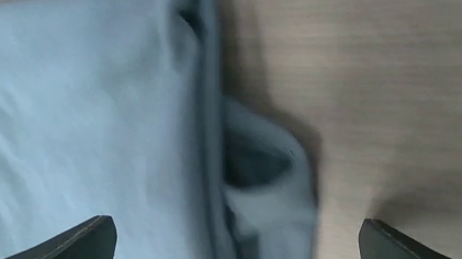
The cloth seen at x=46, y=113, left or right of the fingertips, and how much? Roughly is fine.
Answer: 8 cm left
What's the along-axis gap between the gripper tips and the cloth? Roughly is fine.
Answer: Approximately 6 cm
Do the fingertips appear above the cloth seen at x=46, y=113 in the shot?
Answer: No
